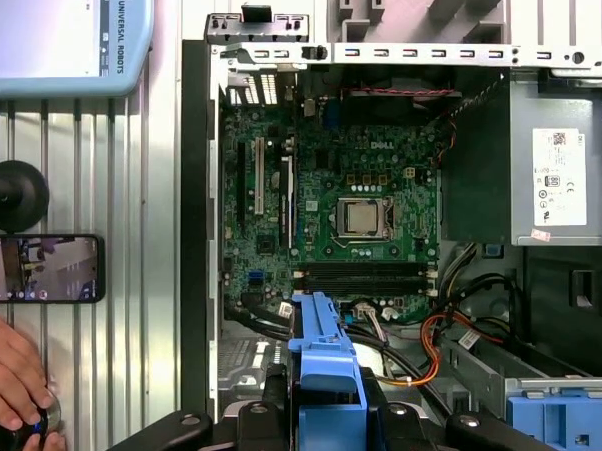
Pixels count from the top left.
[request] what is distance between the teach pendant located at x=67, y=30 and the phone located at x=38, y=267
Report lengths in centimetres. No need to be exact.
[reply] Roughly 27cm.
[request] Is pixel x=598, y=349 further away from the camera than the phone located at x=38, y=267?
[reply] No.
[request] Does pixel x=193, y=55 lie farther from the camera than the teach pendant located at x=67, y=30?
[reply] No.
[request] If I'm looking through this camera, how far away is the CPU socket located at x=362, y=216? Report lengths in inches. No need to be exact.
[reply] Roughly 18in.
